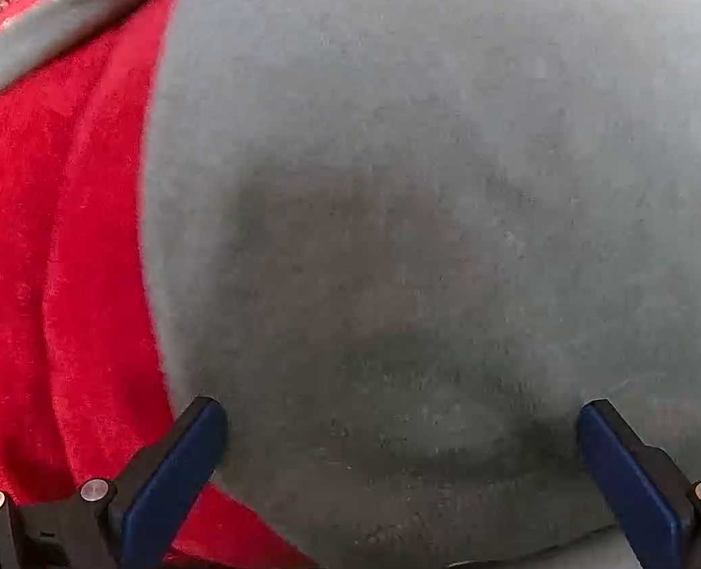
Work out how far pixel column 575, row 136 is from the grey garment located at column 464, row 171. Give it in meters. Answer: 0.043m
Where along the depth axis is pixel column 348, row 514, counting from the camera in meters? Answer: 0.109m
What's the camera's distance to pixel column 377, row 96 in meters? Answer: 0.133m
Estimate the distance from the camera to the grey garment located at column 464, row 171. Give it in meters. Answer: 0.122m
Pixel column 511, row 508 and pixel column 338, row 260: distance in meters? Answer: 0.090m
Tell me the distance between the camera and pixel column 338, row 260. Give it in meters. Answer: 0.121m
